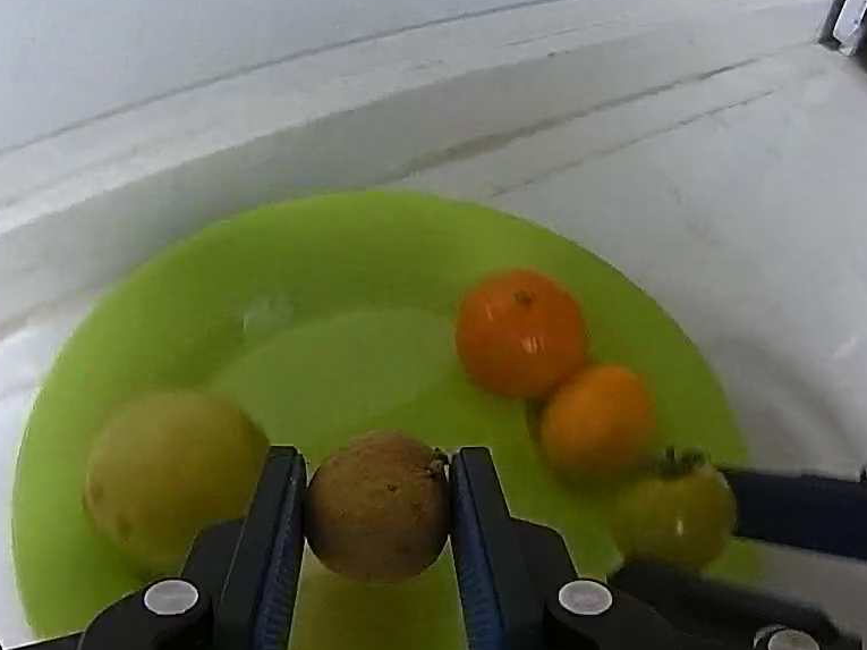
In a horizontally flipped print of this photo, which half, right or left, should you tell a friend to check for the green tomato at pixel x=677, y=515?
Left

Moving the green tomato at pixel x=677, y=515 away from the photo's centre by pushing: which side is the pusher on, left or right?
Left

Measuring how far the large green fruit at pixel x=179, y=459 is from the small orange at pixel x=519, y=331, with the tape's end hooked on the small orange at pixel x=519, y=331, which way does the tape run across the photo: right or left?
Left

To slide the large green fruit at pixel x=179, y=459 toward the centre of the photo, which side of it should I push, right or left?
Left

